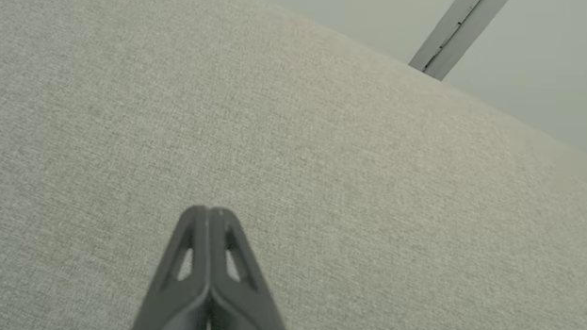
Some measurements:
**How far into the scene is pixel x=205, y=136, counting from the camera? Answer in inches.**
11.0 inches.

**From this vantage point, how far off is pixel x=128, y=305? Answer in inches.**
7.5 inches.

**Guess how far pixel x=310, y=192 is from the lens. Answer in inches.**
11.3 inches.

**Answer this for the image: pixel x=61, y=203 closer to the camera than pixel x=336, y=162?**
Yes.

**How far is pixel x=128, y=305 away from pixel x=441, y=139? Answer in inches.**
12.3 inches.

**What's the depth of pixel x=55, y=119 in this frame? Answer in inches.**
9.2 inches.

